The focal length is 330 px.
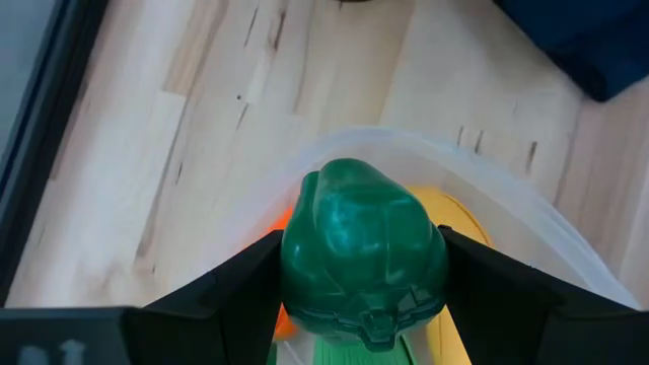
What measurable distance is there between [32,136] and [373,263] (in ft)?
0.89

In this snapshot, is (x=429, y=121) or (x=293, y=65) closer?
(x=429, y=121)

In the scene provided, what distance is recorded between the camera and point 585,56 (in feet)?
0.52

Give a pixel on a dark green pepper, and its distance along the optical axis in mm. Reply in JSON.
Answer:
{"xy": [362, 259], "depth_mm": 76}

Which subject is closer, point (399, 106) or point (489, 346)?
point (489, 346)

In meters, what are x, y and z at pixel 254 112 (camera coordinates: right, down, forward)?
(-0.047, -0.047, 0.209)

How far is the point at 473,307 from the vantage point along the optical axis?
3.17 inches

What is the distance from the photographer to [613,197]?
0.520ft

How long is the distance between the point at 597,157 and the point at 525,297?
0.470 ft

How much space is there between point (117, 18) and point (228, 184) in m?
0.16

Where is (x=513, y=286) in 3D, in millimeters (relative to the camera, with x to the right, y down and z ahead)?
(38, 20, 66)

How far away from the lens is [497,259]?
79mm

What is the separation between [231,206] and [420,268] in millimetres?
152

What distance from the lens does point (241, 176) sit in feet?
0.68

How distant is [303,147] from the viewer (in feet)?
0.65

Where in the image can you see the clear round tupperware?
[527, 218]

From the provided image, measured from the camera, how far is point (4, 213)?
0.749ft

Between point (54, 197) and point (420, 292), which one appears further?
point (54, 197)

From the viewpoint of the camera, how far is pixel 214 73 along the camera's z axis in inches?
8.64
